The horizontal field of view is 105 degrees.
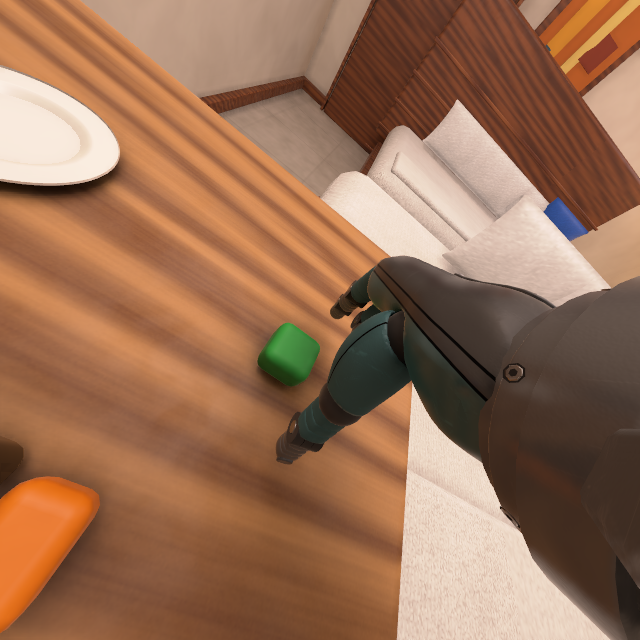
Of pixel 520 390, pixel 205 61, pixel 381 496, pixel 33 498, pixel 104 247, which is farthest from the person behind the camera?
pixel 205 61

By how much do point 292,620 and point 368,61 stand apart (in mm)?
3548

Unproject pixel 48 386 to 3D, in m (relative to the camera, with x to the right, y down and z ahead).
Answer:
(-0.146, 0.036, 0.130)

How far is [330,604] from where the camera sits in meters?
0.151

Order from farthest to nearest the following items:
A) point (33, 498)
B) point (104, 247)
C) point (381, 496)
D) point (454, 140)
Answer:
point (454, 140), point (381, 496), point (104, 247), point (33, 498)

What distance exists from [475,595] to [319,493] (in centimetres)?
51.7

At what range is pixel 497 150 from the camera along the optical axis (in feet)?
6.757

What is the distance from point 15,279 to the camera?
0.465 ft

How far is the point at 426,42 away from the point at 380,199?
7.675 feet

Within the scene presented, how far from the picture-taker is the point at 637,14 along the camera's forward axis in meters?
1.804

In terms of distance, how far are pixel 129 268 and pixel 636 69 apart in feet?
13.100

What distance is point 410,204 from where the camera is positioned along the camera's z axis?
1516mm

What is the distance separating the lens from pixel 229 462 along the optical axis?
0.514ft

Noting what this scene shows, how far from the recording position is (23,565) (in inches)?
3.17

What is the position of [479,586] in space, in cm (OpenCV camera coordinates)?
(29.0, 48.4, 43.8)

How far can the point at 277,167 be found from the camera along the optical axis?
339 millimetres

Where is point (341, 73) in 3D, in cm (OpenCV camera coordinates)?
(23.2, -266.4, 260.6)

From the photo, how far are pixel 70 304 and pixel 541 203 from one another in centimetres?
319.4

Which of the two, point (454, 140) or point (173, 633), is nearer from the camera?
point (173, 633)

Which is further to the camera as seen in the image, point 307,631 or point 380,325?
point 307,631

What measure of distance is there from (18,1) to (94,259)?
30.4 centimetres

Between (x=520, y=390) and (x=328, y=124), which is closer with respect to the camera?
(x=520, y=390)

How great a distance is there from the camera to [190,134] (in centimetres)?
27.6
